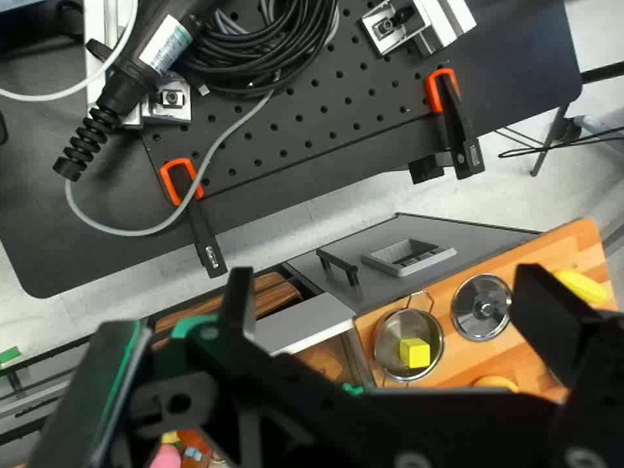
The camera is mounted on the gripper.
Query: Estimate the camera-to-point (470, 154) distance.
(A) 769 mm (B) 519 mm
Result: (B) 519 mm
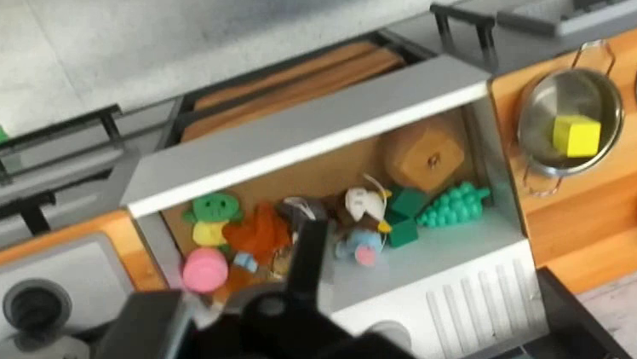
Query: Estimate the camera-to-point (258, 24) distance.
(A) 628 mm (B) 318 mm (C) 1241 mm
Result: (C) 1241 mm
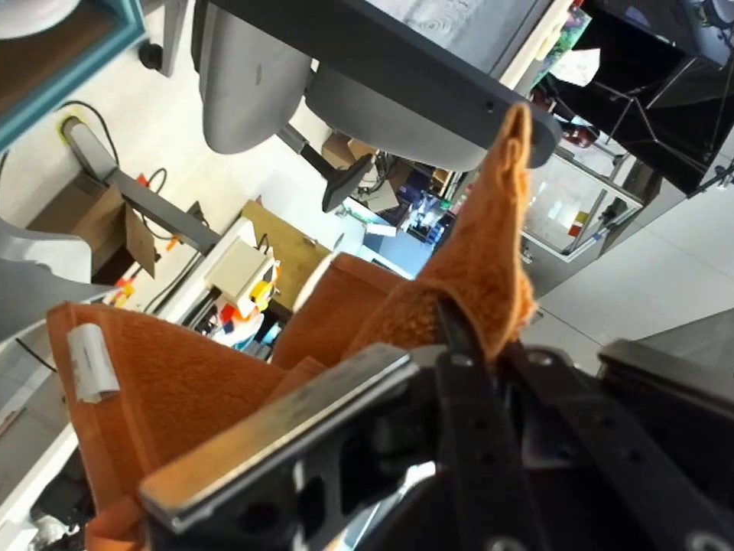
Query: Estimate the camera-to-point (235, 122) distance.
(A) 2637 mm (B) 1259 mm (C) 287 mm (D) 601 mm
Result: (B) 1259 mm
